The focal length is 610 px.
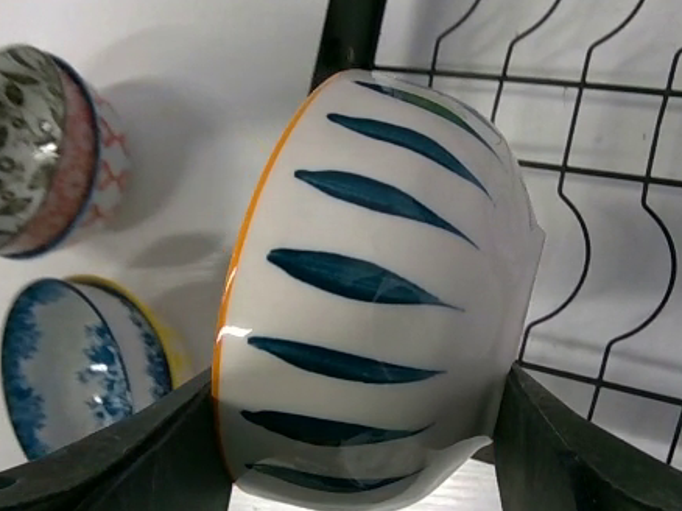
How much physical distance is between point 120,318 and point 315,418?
220 millimetres

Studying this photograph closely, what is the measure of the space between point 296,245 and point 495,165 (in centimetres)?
4.6

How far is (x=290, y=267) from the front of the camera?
107mm

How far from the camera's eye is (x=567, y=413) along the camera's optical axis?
102 millimetres

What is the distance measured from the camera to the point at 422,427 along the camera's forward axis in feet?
0.37

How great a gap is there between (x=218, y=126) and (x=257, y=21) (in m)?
0.07

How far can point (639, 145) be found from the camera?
26.9 cm

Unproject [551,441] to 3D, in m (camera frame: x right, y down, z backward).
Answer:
(0.032, 0.028, -0.090)

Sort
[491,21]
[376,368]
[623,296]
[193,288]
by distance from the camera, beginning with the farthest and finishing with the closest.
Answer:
[193,288] → [491,21] → [623,296] → [376,368]

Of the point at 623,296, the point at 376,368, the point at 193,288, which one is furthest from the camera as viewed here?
the point at 193,288

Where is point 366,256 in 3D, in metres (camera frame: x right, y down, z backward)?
(0.005, 0.000, -0.107)

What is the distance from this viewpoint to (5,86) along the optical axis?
378mm

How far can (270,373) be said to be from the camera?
0.11 meters

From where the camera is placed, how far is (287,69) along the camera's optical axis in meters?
0.36

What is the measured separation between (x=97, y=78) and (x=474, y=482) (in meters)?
0.34

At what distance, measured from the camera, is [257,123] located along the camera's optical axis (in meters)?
0.36

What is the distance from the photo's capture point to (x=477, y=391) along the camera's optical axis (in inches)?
4.60

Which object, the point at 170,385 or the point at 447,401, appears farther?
the point at 170,385

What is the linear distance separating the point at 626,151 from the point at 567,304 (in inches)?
2.91

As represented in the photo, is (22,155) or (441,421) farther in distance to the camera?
(22,155)

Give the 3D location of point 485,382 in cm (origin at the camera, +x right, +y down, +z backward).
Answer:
(2.9, 2.5, -11.8)

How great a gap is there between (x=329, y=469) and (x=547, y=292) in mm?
197
